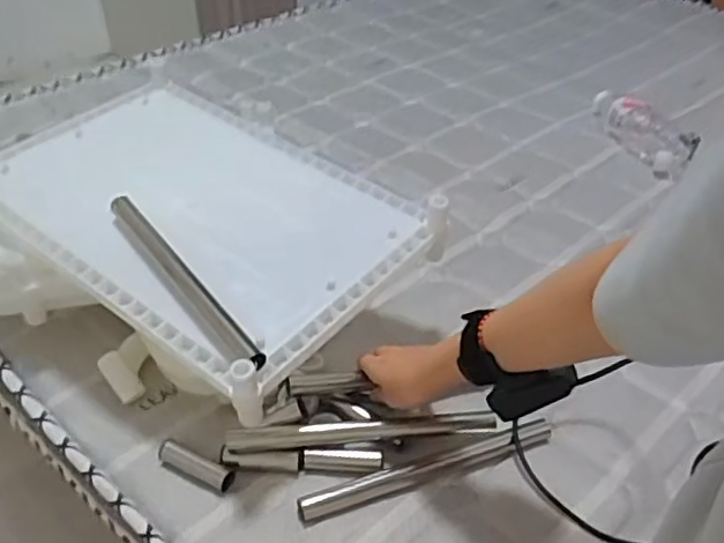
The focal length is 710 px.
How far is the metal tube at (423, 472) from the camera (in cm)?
66.0
